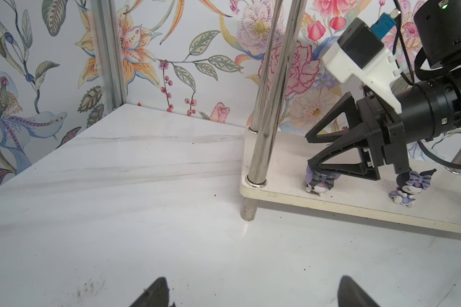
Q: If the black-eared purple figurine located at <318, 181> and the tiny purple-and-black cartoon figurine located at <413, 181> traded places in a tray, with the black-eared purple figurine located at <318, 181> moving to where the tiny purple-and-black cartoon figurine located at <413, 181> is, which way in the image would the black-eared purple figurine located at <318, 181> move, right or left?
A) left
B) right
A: B) right
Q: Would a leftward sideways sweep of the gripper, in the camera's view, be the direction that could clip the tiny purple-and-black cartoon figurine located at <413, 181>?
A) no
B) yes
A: A) no
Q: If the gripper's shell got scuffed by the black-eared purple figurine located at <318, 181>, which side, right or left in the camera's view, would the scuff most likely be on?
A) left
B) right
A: B) right
